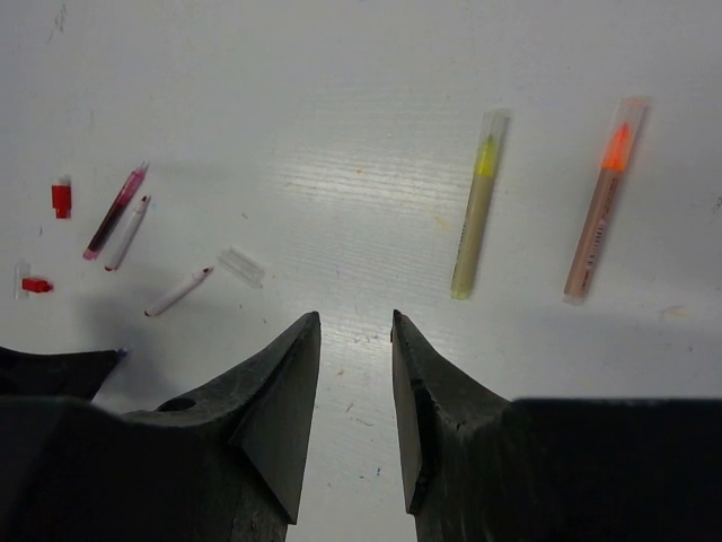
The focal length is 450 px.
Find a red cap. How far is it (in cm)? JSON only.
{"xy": [61, 191], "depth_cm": 44.2}
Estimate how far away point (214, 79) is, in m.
0.365
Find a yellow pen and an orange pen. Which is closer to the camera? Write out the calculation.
Yellow pen: pixel (494, 119), depth ≈ 27.9 cm
Orange pen: pixel (630, 113), depth ≈ 24.9 cm
Depths: 24.9 < 27.9
Closer to the camera: orange pen
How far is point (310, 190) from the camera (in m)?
0.336
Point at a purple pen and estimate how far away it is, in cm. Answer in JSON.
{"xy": [137, 177], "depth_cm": 40.5}
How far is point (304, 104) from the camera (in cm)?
33.3
